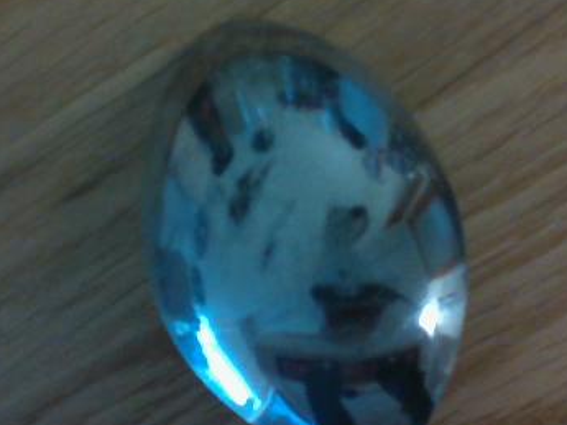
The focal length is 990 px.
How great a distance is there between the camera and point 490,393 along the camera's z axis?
0.488 feet

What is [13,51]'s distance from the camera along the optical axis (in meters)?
0.146

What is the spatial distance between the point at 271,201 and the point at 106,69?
0.039 meters

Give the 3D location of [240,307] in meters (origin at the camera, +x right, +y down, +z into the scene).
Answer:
(-0.005, 0.012, 0.125)

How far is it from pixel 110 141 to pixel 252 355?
0.042 meters

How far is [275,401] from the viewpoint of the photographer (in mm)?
126

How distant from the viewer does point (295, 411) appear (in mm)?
126

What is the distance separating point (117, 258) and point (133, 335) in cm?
1.2

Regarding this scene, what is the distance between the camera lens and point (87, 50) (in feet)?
0.480

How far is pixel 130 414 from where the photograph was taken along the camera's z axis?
14.9 cm

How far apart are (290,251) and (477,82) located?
0.143 ft

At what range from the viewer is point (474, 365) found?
149mm

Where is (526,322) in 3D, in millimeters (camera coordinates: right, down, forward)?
(35, 16, 148)

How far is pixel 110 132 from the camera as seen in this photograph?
147mm

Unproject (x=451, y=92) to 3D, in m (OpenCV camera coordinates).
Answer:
(0.025, -0.018, 0.147)

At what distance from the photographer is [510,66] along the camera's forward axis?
0.482ft

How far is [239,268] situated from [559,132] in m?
0.055
